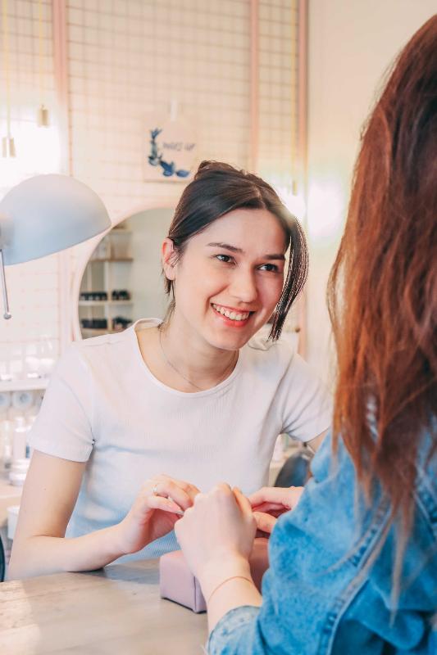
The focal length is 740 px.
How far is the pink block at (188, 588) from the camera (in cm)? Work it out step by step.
Edge pixels: (159, 588), (268, 565)
Actual span ≈ 14.2 cm
Span in pixels = √((268 − 159)² + (588 − 565)²) = 111 px
Depth = focal length × actual span / span in pixels = 740 × 14.2 / 111 = 94.7 cm
